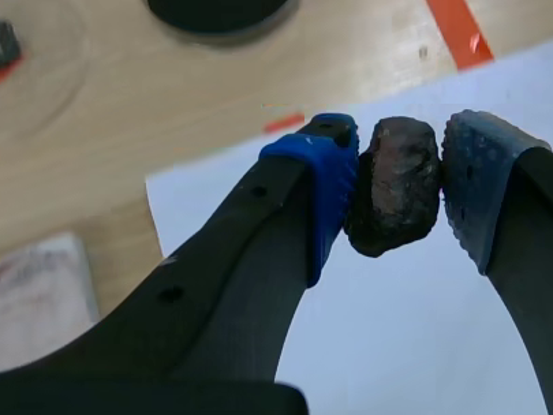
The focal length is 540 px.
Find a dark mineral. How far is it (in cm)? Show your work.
Location: (395, 208)
Endpoints: (383, 252), (413, 119)
Size in the image = √((413 - 383)² + (252 - 119)²) = 136 px
Real size ≈ 3.7 cm
Distance = focal length × real size / size in the image = 540 × 3.7 / 136 = 14.7 cm
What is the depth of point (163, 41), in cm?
27.6
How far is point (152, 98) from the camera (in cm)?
26.5
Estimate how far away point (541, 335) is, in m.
0.107
